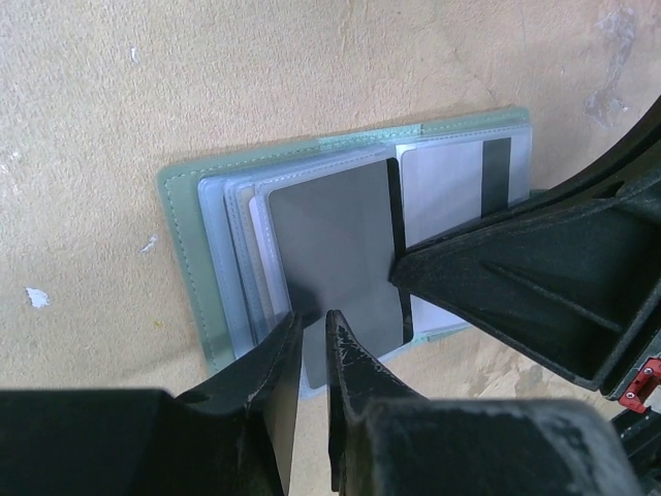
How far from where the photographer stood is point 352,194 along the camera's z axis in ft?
0.50

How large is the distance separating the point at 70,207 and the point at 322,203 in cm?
8.1

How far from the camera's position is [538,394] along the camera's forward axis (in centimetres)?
26.5

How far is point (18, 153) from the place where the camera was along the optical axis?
114 mm

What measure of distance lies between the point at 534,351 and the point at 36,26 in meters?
0.18

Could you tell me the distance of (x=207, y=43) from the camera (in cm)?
12.6

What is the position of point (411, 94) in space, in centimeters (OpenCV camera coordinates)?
(3.1, -6.3, 16.2)

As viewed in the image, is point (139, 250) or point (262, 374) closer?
point (262, 374)

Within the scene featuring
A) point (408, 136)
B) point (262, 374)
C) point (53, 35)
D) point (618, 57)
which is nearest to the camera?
point (262, 374)

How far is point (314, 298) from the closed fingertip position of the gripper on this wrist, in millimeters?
12

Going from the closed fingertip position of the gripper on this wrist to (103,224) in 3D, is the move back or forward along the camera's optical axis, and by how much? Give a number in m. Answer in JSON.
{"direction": "back", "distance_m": 0.020}

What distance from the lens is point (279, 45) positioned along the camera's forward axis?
13.5 cm

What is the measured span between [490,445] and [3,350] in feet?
0.50

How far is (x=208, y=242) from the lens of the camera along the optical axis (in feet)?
0.47

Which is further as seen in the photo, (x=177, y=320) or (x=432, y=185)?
(x=432, y=185)

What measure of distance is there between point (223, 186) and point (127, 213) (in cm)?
3.2

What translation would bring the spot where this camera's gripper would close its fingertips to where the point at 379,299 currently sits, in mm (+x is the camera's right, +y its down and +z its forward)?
(27, -5, 22)

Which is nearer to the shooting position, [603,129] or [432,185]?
[432,185]

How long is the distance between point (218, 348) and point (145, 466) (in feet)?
0.43

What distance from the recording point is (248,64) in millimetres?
133

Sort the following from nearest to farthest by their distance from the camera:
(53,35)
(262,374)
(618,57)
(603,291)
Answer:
(262,374)
(53,35)
(603,291)
(618,57)

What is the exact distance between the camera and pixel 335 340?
0.357 ft

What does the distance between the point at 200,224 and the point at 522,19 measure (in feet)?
0.53

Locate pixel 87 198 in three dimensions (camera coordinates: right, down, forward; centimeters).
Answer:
(-7.7, -1.6, 12.4)

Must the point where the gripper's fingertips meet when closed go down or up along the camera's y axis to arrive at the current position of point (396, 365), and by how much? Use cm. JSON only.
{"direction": "down", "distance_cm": 3.2}

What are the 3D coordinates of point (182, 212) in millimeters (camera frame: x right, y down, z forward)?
(-52, -13, 137)

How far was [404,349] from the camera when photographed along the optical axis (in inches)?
7.66
